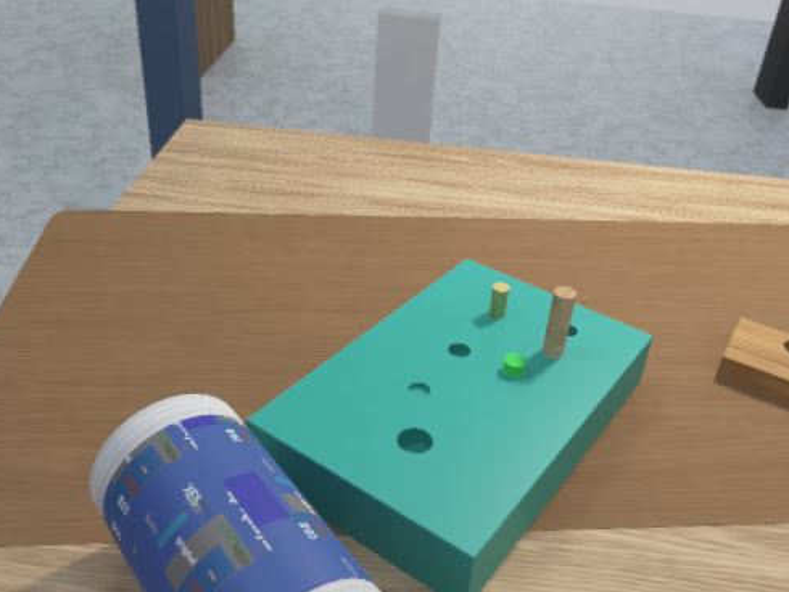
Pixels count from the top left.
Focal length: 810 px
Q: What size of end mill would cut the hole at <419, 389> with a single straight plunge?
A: 1.1cm
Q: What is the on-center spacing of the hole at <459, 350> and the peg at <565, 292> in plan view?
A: 5.0cm
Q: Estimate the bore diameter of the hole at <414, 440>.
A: 1.7cm
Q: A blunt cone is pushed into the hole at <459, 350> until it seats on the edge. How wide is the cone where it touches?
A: 1.2cm
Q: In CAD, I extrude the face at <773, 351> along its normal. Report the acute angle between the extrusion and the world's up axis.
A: 0°
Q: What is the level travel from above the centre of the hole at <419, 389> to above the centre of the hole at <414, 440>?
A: 3.6cm
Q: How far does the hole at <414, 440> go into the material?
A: 0.9cm
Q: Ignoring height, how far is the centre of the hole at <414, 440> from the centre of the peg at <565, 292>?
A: 10.4cm
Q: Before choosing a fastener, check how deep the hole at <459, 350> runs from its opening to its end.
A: 0.6cm
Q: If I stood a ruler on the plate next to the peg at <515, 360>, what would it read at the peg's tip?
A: 0.7cm
